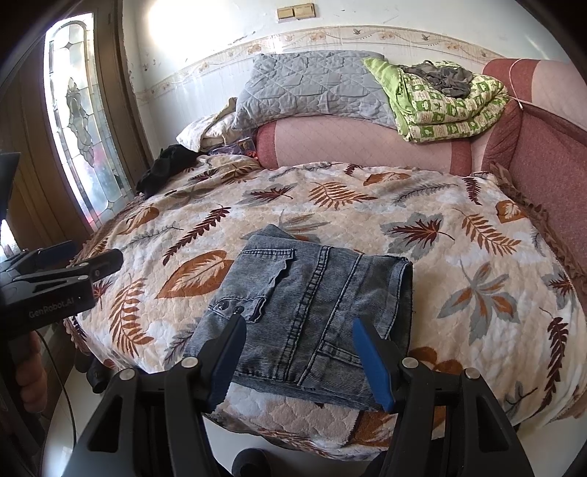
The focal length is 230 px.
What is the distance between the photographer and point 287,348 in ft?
0.681

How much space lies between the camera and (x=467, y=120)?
0.464 metres

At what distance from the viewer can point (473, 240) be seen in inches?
13.77

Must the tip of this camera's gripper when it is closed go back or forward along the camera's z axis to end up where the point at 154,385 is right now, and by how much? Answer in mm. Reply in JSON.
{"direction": "back", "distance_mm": 67}

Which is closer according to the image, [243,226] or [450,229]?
[450,229]

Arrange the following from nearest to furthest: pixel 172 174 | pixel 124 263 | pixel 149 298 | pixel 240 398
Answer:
pixel 240 398, pixel 149 298, pixel 124 263, pixel 172 174

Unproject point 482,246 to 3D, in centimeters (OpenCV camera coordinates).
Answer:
(36.1, -2.3, 33.3)

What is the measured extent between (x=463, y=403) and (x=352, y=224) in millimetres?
405

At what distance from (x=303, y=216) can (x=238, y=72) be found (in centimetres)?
93.3

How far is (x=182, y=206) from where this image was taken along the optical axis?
0.609 m

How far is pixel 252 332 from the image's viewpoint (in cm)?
22.1

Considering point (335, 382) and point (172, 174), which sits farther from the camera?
point (172, 174)

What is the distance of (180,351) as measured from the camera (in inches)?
10.55

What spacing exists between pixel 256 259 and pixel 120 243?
1.623ft

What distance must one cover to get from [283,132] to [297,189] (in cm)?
31.0

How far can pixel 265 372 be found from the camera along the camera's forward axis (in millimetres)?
184

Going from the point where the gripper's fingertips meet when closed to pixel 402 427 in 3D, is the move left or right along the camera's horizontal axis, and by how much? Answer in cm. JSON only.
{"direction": "right", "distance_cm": 2.9}

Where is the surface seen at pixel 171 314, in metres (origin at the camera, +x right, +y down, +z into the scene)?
(-0.198, 0.089, 0.308)

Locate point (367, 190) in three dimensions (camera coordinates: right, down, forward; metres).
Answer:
(0.168, -0.162, 0.509)

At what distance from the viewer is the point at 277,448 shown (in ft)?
1.465

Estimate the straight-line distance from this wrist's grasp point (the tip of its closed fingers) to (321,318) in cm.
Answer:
10.6

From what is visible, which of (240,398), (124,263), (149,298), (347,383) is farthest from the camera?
(124,263)

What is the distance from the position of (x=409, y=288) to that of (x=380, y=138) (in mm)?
580

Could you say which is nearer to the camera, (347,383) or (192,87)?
(347,383)

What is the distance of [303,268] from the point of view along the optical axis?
10.73 inches

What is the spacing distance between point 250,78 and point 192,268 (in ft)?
2.642

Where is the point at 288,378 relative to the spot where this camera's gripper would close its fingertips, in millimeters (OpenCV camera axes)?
(-9, 70, 51)
